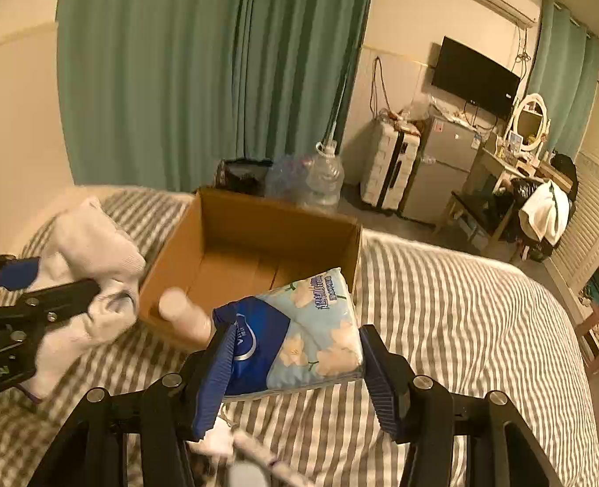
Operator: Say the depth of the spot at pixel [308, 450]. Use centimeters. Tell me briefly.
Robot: Approximately 23.8 centimeters.
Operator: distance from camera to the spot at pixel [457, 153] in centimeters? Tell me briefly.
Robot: Roughly 170.5 centimeters from the viewpoint.
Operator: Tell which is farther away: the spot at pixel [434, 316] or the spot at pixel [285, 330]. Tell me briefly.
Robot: The spot at pixel [434, 316] is the more distant one.
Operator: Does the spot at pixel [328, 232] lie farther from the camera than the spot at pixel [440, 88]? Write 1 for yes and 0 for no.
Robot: 0
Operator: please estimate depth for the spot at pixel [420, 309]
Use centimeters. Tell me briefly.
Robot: I'd say 39.5 centimeters.
